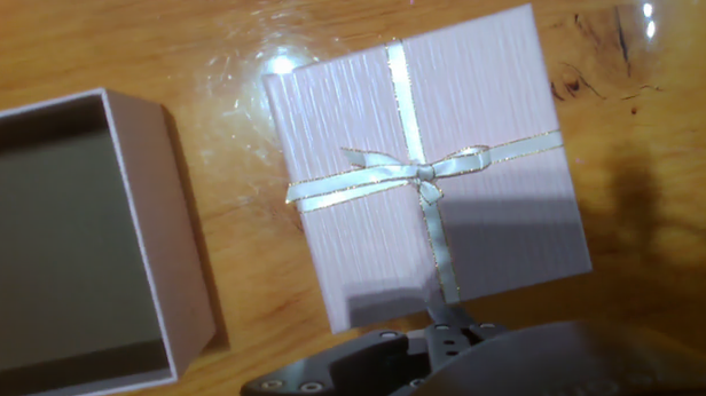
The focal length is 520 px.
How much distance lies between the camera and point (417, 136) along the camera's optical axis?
0.928 feet

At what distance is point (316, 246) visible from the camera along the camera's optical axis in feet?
0.95

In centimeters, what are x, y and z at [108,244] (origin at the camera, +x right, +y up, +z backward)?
(-15.0, -2.8, -32.1)

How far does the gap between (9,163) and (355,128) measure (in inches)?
8.35

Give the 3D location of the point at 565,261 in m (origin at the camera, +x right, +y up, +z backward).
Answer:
(0.118, -0.035, -0.288)

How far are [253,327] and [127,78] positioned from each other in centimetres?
17.0

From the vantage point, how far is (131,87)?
314 millimetres

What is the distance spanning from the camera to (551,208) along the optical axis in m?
0.29

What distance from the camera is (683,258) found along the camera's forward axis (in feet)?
1.05

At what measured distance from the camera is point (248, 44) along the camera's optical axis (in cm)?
31.2

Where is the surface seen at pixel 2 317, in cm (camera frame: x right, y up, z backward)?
(-21.7, -7.4, -32.4)

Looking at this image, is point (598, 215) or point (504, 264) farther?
point (598, 215)

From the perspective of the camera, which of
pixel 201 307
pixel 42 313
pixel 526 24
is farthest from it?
pixel 42 313

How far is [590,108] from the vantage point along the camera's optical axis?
1.031 ft

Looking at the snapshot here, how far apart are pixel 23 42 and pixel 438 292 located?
0.937 feet

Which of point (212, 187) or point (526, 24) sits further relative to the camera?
point (212, 187)

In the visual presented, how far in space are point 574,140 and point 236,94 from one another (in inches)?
8.16

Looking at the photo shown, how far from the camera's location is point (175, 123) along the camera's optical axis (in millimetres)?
315

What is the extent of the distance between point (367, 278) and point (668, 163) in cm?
19.8

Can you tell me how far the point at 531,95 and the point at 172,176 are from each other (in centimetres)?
20.7

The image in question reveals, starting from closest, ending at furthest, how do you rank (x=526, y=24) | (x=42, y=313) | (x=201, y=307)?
1. (x=526, y=24)
2. (x=201, y=307)
3. (x=42, y=313)

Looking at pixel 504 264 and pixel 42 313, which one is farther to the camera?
pixel 42 313

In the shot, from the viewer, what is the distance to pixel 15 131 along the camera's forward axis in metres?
0.28
